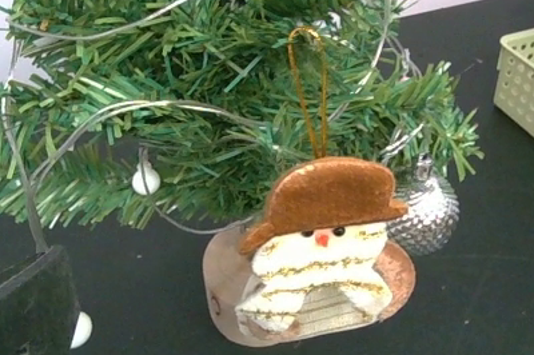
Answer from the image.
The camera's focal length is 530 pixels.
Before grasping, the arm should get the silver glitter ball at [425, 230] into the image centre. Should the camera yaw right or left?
right
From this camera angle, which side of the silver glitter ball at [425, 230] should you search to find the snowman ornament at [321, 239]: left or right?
left
